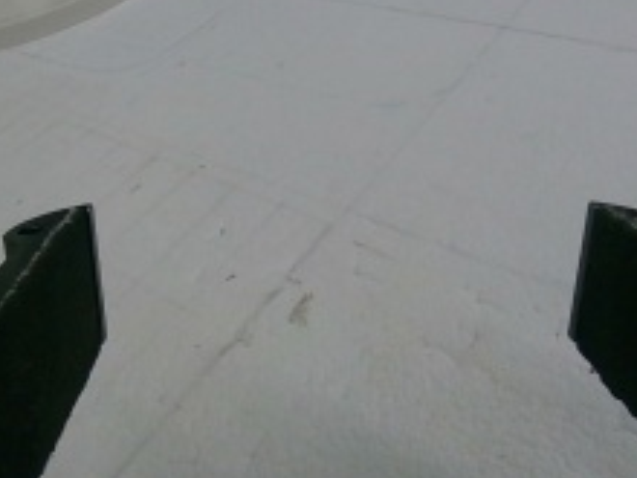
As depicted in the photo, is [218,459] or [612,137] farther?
[612,137]

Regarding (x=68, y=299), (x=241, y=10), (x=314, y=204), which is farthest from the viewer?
(x=241, y=10)

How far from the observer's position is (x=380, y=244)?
18.6cm

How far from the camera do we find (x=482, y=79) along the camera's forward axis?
24.0 cm

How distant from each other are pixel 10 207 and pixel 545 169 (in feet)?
0.596

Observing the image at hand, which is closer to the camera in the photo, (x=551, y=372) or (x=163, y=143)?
(x=551, y=372)

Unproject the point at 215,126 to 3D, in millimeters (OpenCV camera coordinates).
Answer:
(-40, -43, 239)

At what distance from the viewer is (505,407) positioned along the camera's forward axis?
0.148m

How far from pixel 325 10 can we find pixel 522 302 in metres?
0.186

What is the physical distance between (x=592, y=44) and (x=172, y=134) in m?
0.166

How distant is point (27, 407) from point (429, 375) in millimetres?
102

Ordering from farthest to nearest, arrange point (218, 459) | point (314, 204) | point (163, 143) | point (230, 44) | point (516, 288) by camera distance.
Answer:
point (230, 44)
point (163, 143)
point (314, 204)
point (516, 288)
point (218, 459)

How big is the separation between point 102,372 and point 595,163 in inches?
6.23

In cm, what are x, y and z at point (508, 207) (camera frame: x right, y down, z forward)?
(5.6, -1.0, 19.1)

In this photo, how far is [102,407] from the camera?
0.157 metres

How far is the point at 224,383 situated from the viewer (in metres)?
0.159

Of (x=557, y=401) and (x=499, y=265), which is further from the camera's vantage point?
(x=499, y=265)

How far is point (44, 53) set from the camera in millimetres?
301

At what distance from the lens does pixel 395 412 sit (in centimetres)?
14.9

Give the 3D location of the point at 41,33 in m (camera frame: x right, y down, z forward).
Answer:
(-0.144, -0.107, 0.312)

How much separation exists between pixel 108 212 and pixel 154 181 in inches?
0.80

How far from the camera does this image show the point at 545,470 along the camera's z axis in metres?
0.137

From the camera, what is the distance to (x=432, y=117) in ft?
0.744
